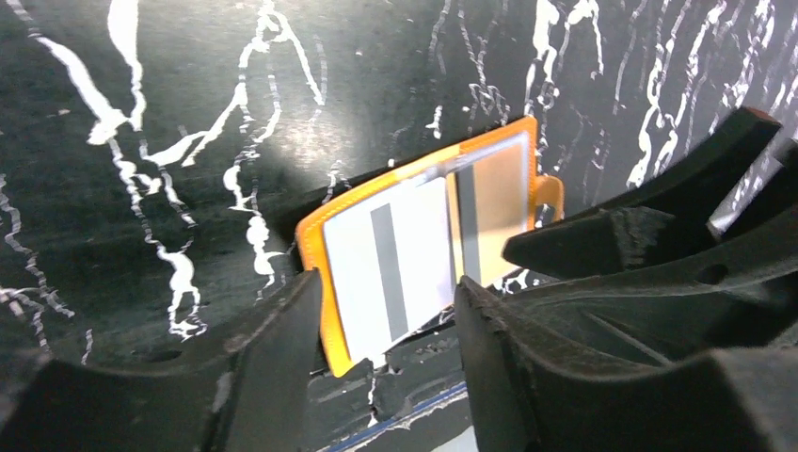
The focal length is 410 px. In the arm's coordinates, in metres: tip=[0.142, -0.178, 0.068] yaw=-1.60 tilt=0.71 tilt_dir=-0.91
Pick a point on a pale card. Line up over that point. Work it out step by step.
Pale card: at (395, 259)
Going straight down, the gripper lands at: (332, 234)
Gap right in the picture ≈ 0.036 m
Gap up in the picture ≈ -0.025 m
Picture right, in the arm's axes = (cos(yaw), sin(yaw)) = (cos(-1.60), sin(-1.60)) = (-0.029, -1.000)
Picture up, in the arm's axes = (-sin(yaw), cos(yaw)) = (1.000, -0.029)
Move = gap right · picture right + gap up · picture up = 0.036 · (-0.029, -1.000) + (-0.025) · (1.000, -0.029) = (-0.026, -0.035) m
Goal = tip + move = (0.142, -0.178) + (-0.026, -0.035) = (0.116, -0.213) m
Length of the move = √((-0.026)² + (-0.035)²) = 0.044 m
Lined up before the move (within 0.02 m)? 0.044 ≥ 0.02, so no
